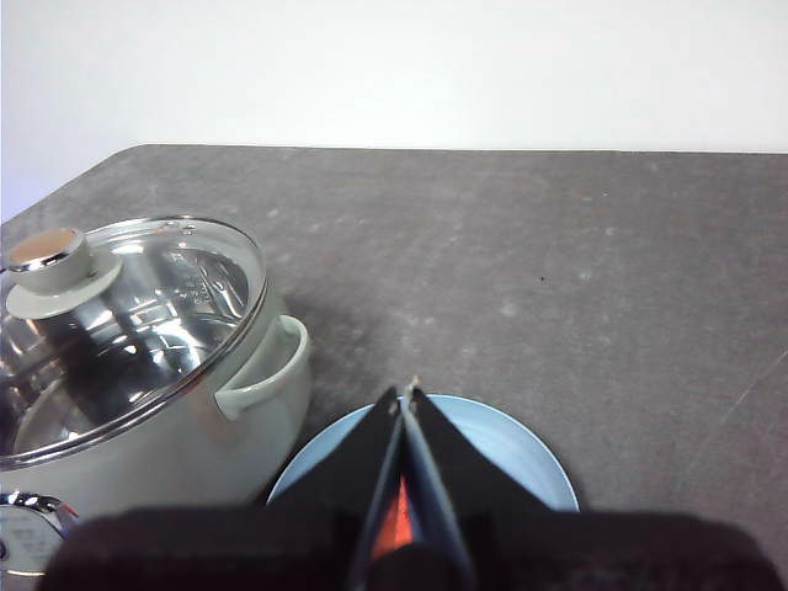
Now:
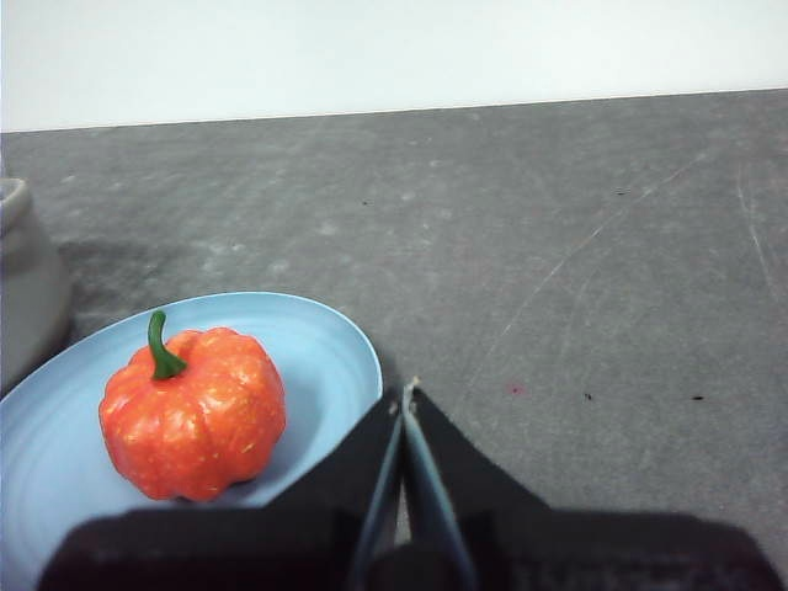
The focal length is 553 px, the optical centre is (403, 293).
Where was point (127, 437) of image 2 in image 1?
hidden
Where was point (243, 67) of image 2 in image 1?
[421, 101]
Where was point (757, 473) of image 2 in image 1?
out of view
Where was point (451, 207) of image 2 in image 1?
[631, 296]
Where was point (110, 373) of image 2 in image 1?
hidden
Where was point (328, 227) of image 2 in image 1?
[508, 306]
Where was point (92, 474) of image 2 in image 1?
hidden
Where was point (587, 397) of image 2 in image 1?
hidden
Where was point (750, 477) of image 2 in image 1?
out of view
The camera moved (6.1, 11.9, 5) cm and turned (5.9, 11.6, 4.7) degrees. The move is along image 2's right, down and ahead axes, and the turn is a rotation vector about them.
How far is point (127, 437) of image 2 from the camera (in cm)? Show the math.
In image 1: hidden, so can't triangulate
Estimated depth ≈ 22.5 cm
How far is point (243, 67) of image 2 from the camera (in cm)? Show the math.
In image 1: (421, 101)
Lens distortion: small
Without the rotation = (421, 101) rotated by (-5.9, -11.6, -4.7) degrees = (296, 164)
Shift in y = 164 − 67 = 97 px
Pixels from centre = 164 − 293 = -129 px
Depth = (focal length × move down − pixels from centre × move ahead) / shift = (553 × 11.9 − (-129) × 5) / 97 = (6580.7 − (-645)) / 97 = 7225.7 / 97 = 74.5 cm
